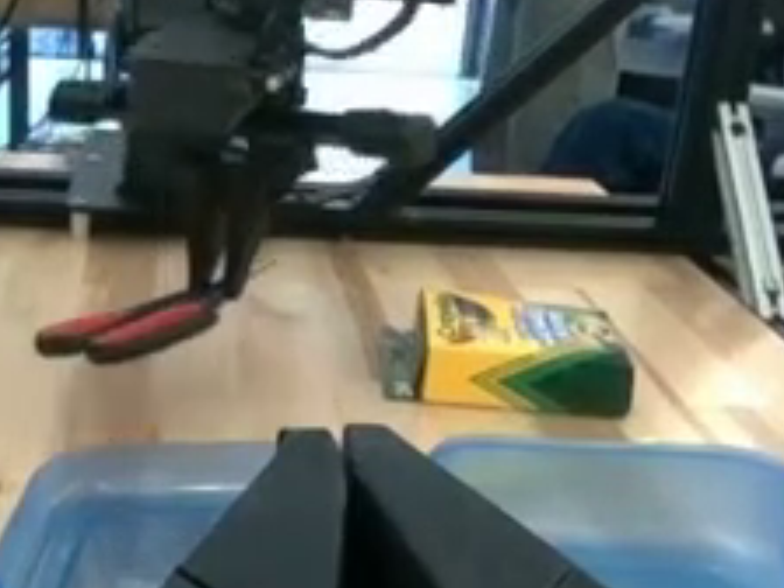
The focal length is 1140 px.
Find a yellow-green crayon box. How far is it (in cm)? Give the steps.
Position in the image: (495, 355)
Opposite edges: (386, 341), (630, 365)
Apparent span = √((630 − 386)² + (365 − 341)²) = 245 px
Real span ≈ 11.9 cm
Depth = focal length × real span / apparent span = 1140 × 11.9 / 245 = 55.4 cm
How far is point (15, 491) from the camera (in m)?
0.46
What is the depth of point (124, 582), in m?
0.40
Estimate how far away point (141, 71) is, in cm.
47.0
